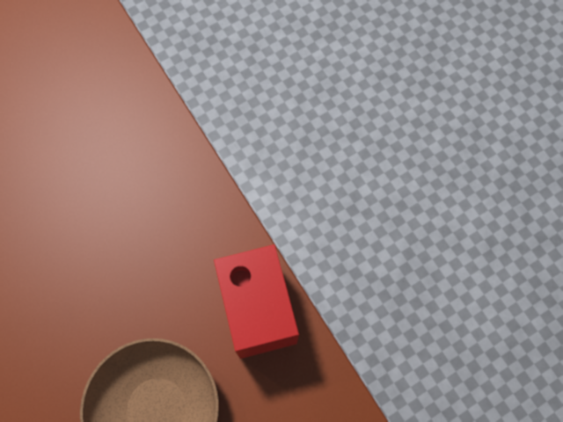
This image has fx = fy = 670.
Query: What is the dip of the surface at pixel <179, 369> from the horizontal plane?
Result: 31°.
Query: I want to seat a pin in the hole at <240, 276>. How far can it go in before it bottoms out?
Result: 21 millimetres.
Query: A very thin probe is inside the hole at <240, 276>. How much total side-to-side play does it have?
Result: 20 millimetres.
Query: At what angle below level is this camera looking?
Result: 73°.
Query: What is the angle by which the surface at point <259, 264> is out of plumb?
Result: 90°.
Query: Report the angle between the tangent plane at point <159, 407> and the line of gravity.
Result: 90°.
